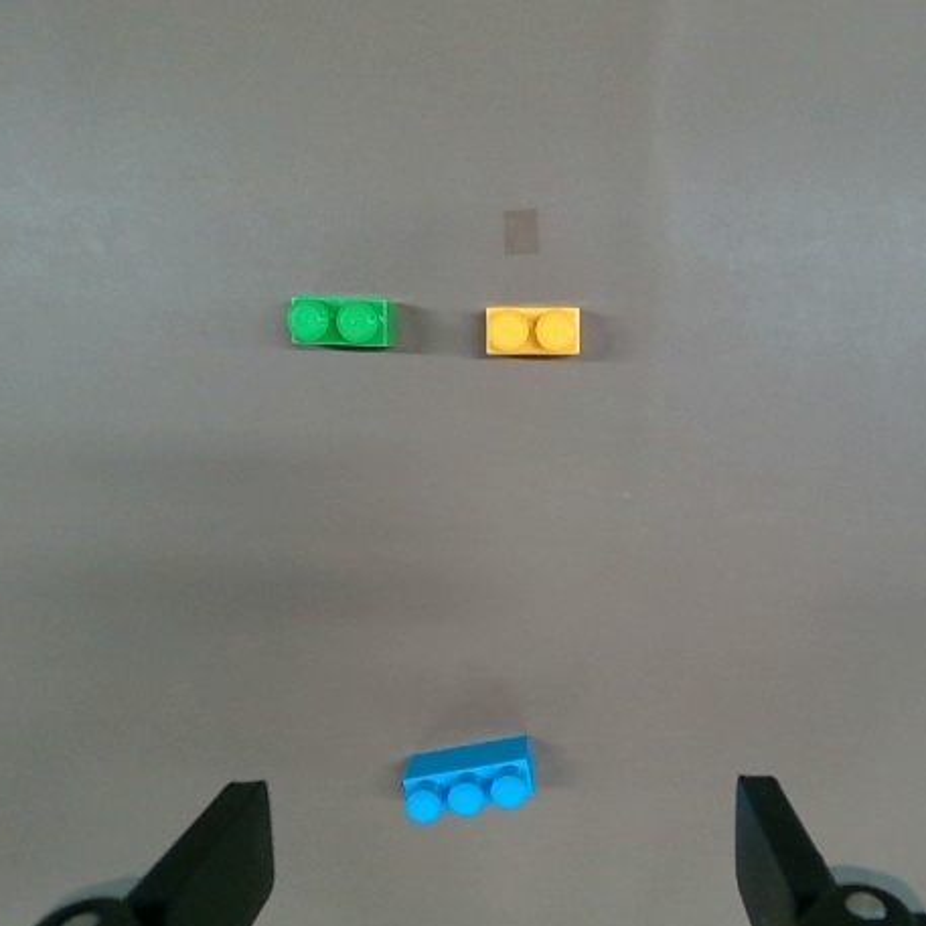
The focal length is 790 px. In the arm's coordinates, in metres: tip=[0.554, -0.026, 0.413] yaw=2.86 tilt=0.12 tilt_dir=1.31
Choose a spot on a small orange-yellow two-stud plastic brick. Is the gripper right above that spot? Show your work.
Small orange-yellow two-stud plastic brick: pixel (517, 329)
Spot straight below the gripper: (541, 462)
Gap right in the image ~ -0.013 m
Gap up in the image ~ 0.097 m
Image right, in the arm's axes = (cos(yaw), sin(yaw)) = (cos(2.86), sin(2.86)) = (-0.961, 0.278)
Image up, in the arm's axes = (-sin(yaw), cos(yaw)) = (-0.278, -0.961)
Move = gap right * image right + gap up * image up = -0.013 * (-0.961, 0.278) + 0.097 * (-0.278, -0.961) = (-0.014, -0.097) m
Goal = tip + move = (0.554, -0.026) + (-0.014, -0.097) = (0.540, -0.123) m
Distance to move = sqrt((-0.014)**2 + (-0.097)**2) = 0.098 m
Lined up (within 0.02 m)? 0.098 >= 0.02, so no
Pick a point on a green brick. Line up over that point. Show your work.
Green brick: pixel (333, 323)
Spot straight below the gripper: (541, 462)
Gap right in the image ~ -0.136 m
Gap up in the image ~ 0.103 m
Image right, in the arm's axes = (cos(yaw), sin(yaw)) = (cos(2.86), sin(2.86)) = (-0.961, 0.278)
Image up, in the arm's axes = (-sin(yaw), cos(yaw)) = (-0.278, -0.961)
Move = gap right * image right + gap up * image up = -0.136 * (-0.961, 0.278) + 0.103 * (-0.278, -0.961) = (0.102, -0.137) m
Goal = tip + move = (0.554, -0.026) + (0.102, -0.137) = (0.656, -0.163) m
Distance to move = sqrt(0.102**2 + (-0.137)**2) = 0.171 m
Lined up before the move (within 0.02 m)? 0.171 >= 0.02, so no
